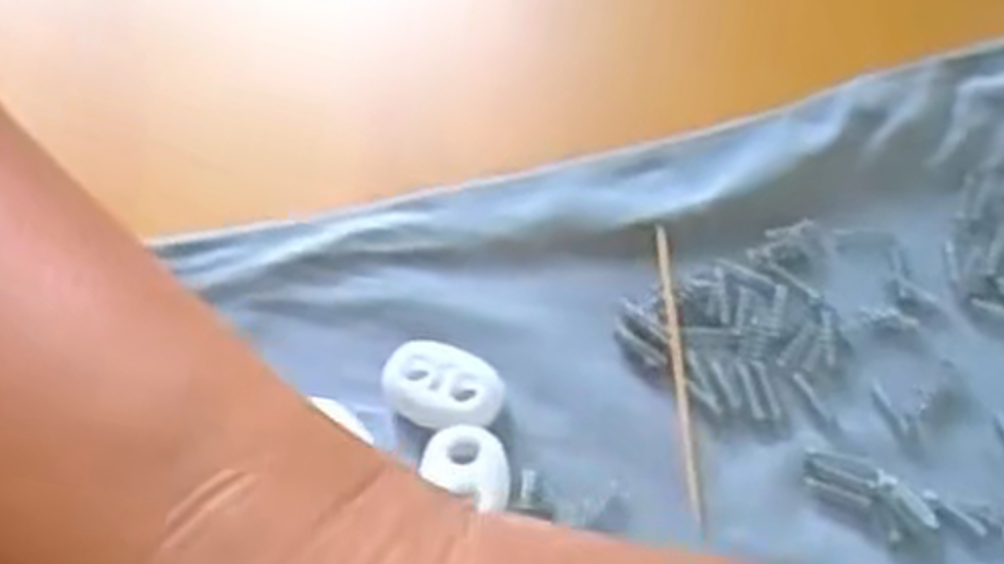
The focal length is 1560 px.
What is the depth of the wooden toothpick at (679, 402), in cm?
28.0
